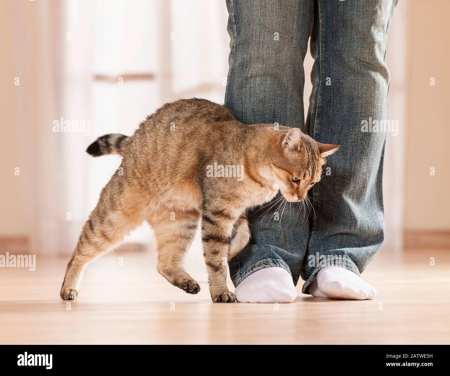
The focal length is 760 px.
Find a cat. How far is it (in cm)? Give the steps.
Location: (195, 188)
Edges: (69, 262), (339, 145)
Apparent size = √((339 − 69)² + (262 − 145)²) = 294 px
Real size ≈ 50.0 cm
Distance from the camera = focal length × real size ÷ apparent size = 760 × 50.0 ÷ 294 = 129.3 cm
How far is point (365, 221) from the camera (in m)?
1.25
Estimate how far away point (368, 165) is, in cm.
124.7
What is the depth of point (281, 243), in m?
1.24
